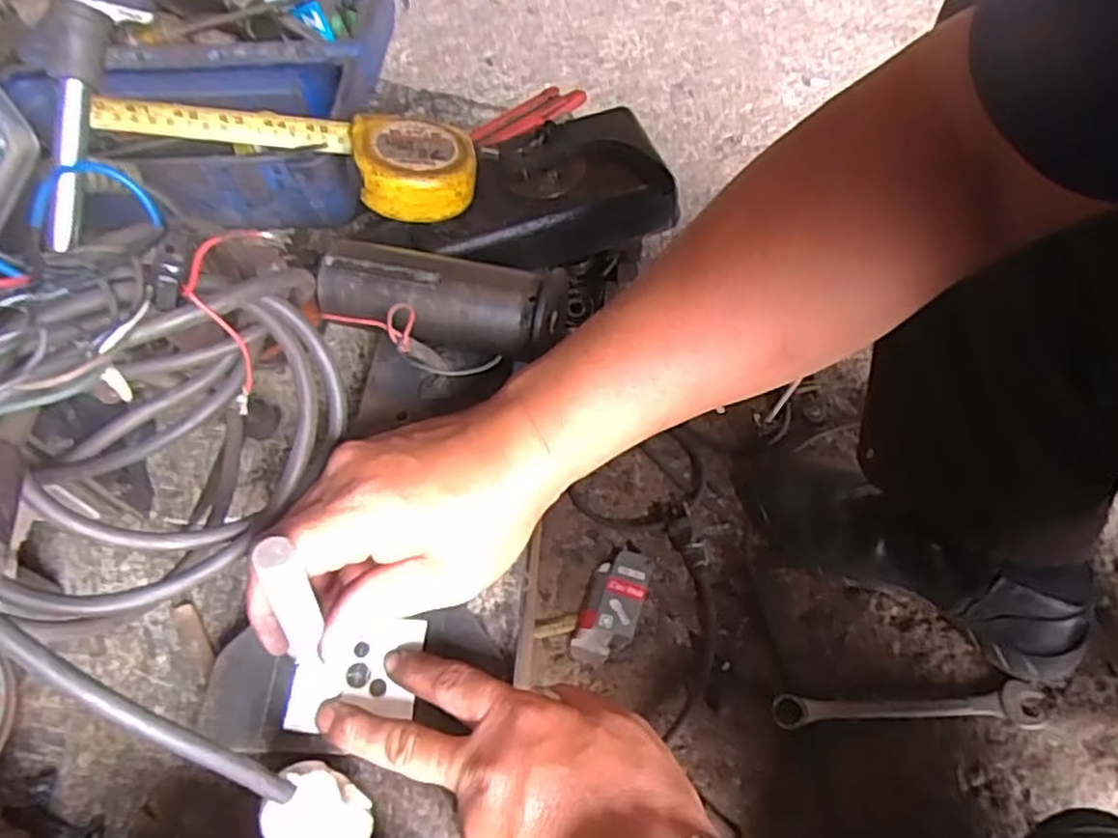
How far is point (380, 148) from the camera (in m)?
0.45
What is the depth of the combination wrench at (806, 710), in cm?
63.3
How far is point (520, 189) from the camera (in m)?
0.48
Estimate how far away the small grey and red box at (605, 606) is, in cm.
69.7
